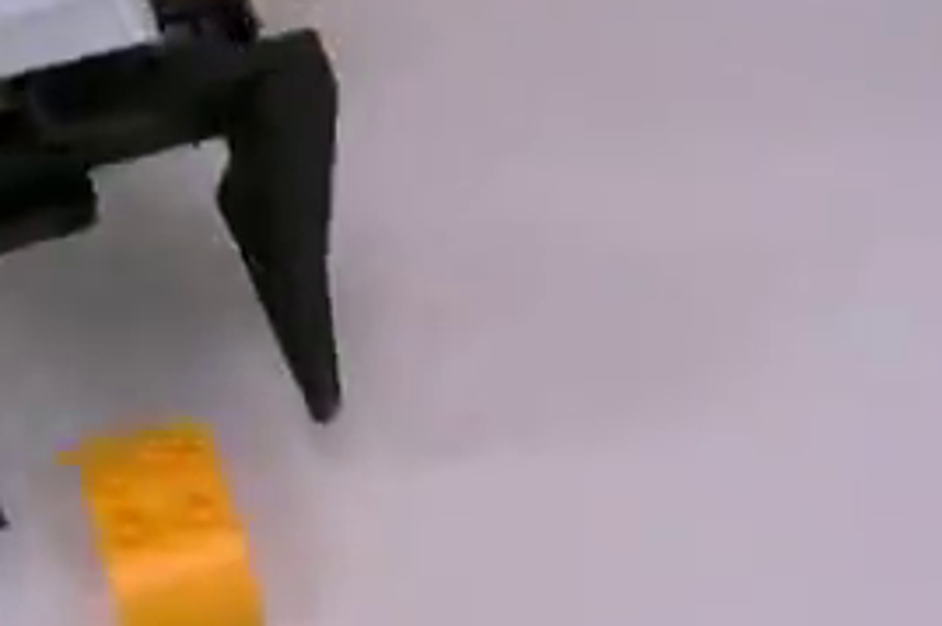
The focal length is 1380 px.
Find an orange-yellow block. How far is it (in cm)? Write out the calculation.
Position in the image: (176, 547)
Edge pixels: (106, 559), (238, 522)
Apparent size = sqrt((238 - 106)^2 + (559 - 522)^2) = 137 px
True size ≈ 3.0 cm
Depth = focal length * true size / apparent size = 1380 * 3.0 / 137 = 30.2 cm
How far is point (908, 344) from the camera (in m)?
0.378
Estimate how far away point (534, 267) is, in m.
0.395
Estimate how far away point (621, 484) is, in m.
0.344
